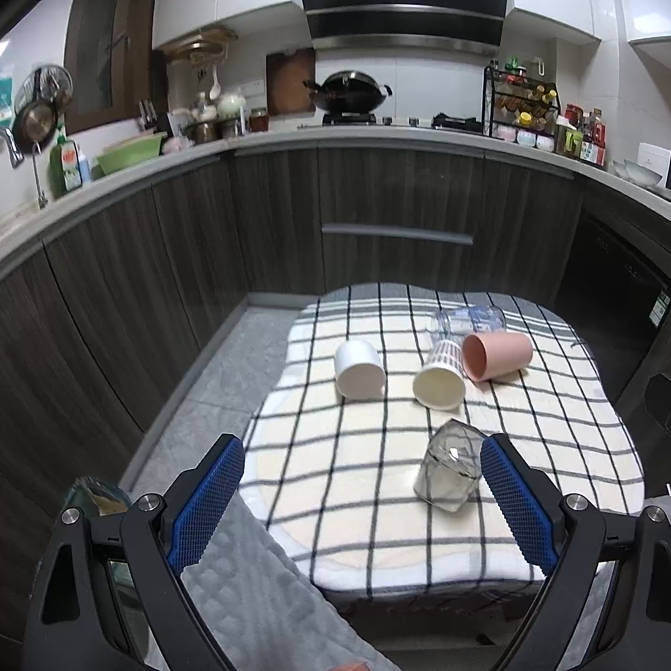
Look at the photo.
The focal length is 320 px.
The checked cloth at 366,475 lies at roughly 362 millimetres from the camera.
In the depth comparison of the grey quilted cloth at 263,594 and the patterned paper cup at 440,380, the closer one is the grey quilted cloth.
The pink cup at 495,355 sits 443 millimetres from the camera.
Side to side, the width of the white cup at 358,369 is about 67 millimetres.
